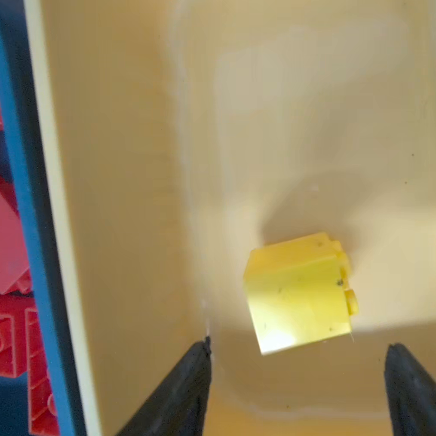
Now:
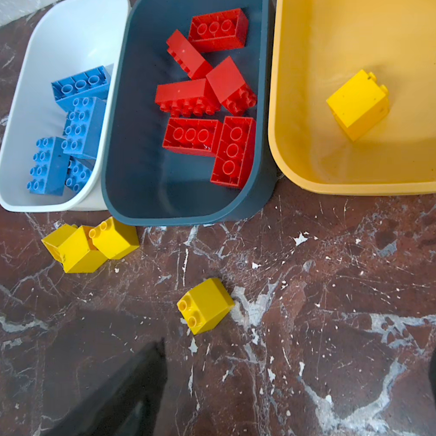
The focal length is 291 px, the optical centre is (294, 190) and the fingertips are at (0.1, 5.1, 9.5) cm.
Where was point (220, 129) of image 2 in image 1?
[23, 332]
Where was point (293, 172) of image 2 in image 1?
out of view
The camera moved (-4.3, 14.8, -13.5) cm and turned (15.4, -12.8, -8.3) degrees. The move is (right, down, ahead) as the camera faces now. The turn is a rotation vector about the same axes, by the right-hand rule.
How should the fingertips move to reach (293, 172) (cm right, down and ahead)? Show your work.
Same point in image 1: out of view, so can't triangulate
Depth by eye ≈ 20.9 cm
Right of the camera = (x − centre x) × depth / focal length = (293 − 294) × 20.9 / 291 = -0.1 cm
Down from the camera = (y − centre y) × depth / focal length = (172 − 190) × 20.9 / 291 = -1.3 cm
From the fingertips = (right, down, depth) − fingertips = (-0.1, -1.3, 20.9) − (0.1, 5.1, 9.5) = (-0.2, -6.4, 11.4) cm
If I closed now, would that point be between the fingertips? no
